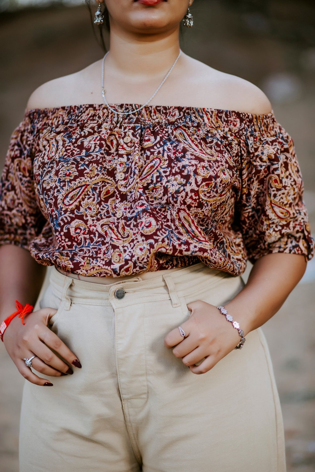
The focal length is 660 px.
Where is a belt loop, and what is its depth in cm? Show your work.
Location: (64, 291)
Edge pixels: (66, 309), (67, 276)
Apparent size = sqrt((67 - 66)^2 + (309 - 276)^2) = 33 px
Physical size: about 5.1 cm
Distance from the camera = focal length * physical size / apparent size = 660 * 5.1 / 33 = 102.0 cm
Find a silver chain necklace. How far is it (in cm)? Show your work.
Location: (143, 105)
Edge pixels: (104, 99), (180, 56)
Apparent size = sqrt((180 - 104)^2 + (99 - 56)^2) = 87 px
Physical size: about 14.2 cm
Distance from the camera = focal length * physical size / apparent size = 660 * 14.2 / 87 = 107.7 cm
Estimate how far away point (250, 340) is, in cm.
106.2
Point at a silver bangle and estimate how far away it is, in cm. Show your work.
Location: (234, 326)
Edge pixels: (222, 306), (243, 345)
Apparent size = sqrt((243 - 222)^2 + (345 - 306)^2) = 44 px
Physical size: about 6.6 cm
Distance from the camera = focal length * physical size / apparent size = 660 * 6.6 / 44 = 99.0 cm
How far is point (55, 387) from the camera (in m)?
1.017
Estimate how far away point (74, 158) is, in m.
1.012
